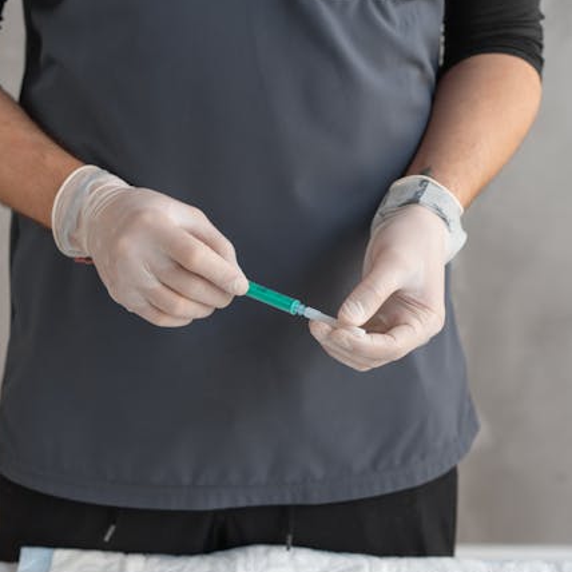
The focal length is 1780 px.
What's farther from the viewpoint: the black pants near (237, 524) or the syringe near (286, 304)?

Farther: the black pants

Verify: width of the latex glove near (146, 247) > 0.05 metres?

Yes

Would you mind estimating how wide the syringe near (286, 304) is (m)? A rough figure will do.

0.01 metres

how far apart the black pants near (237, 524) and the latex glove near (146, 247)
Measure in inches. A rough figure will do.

Somewhere around 12 inches.

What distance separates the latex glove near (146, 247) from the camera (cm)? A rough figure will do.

Roughly 141 centimetres.

